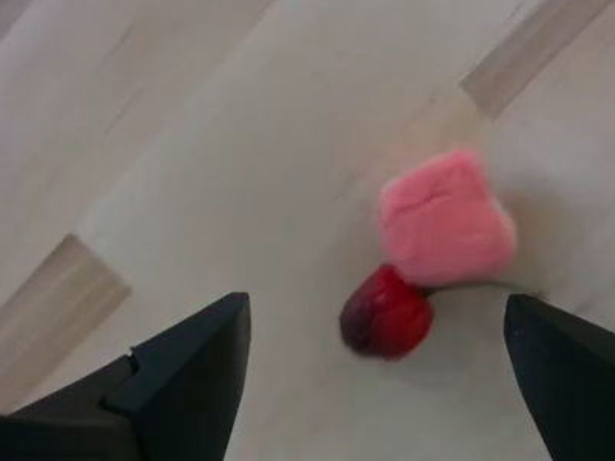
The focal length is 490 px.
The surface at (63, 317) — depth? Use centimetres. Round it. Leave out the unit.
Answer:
14
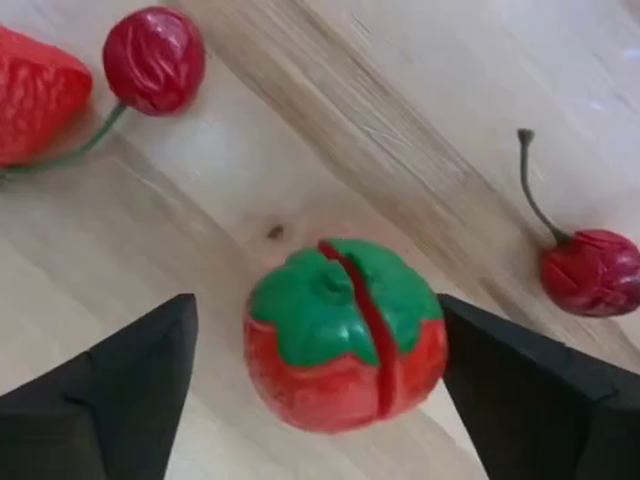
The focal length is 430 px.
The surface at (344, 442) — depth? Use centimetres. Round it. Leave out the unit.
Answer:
13
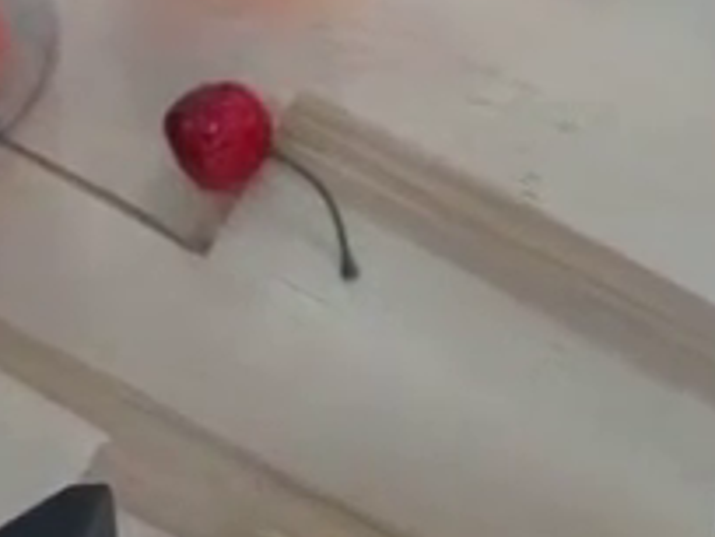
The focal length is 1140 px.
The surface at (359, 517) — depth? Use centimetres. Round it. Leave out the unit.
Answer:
24
